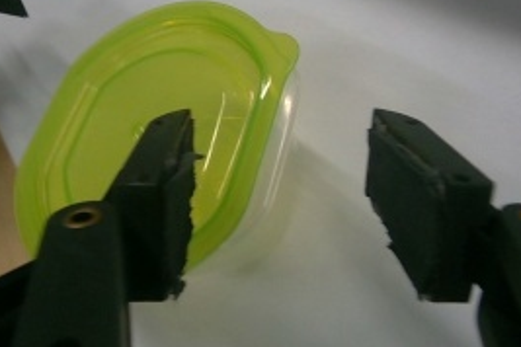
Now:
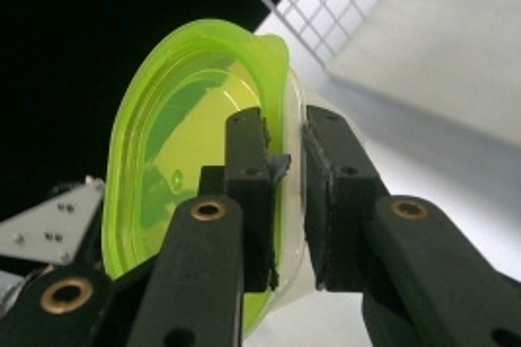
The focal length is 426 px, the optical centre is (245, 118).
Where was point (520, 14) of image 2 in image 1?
out of view
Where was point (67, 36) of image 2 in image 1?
out of view
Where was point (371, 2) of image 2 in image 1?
out of view
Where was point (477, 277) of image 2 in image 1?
on the gripper
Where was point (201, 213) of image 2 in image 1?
on the gripper
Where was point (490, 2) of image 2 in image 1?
out of view
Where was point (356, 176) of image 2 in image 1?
on the gripper
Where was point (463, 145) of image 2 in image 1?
out of view
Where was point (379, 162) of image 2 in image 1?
out of view
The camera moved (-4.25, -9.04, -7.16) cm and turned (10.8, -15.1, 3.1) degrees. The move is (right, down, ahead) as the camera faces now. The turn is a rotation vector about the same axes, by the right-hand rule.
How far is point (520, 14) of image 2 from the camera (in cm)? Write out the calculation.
Match in image 1: out of view, so can't triangulate
Estimated depth ≈ 31.0 cm
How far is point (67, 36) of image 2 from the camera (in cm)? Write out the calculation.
Match in image 1: out of view, so can't triangulate
Estimated depth ≈ 110.0 cm
